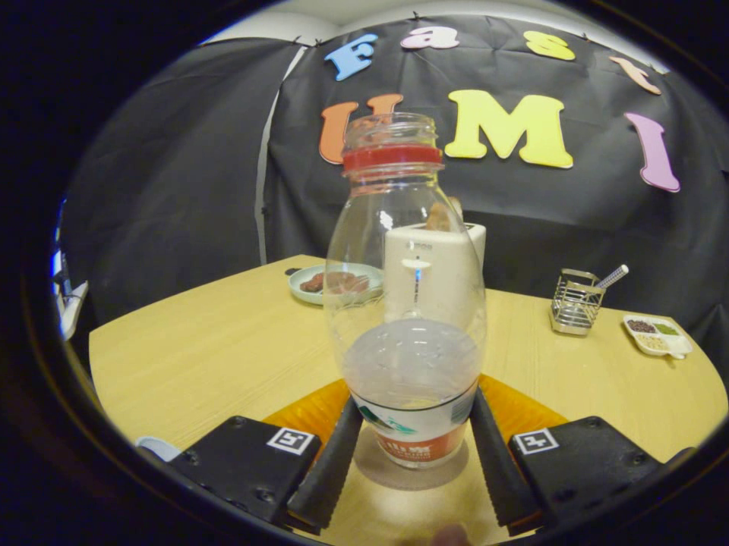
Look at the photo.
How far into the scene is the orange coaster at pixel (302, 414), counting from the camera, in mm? The depth is 94 mm.
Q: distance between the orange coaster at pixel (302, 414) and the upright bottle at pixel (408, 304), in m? roughly 0.08 m
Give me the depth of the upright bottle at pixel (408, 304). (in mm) Roughly 79 mm from the viewpoint.
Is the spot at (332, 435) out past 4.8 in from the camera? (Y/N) N
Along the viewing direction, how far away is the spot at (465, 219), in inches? Roughly 23 in.
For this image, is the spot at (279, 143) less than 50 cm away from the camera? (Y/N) N
